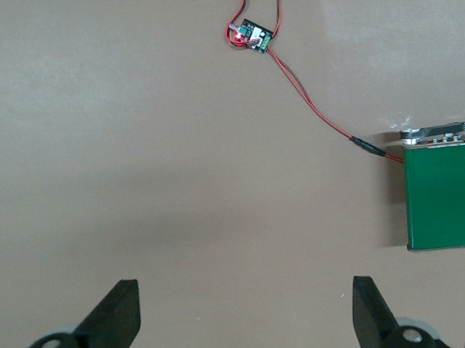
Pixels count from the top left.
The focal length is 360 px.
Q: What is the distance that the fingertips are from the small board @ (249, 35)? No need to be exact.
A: About 44 centimetres.
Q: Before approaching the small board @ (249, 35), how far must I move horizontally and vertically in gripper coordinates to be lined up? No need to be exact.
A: Left: 2 centimetres and up: 20 centimetres.
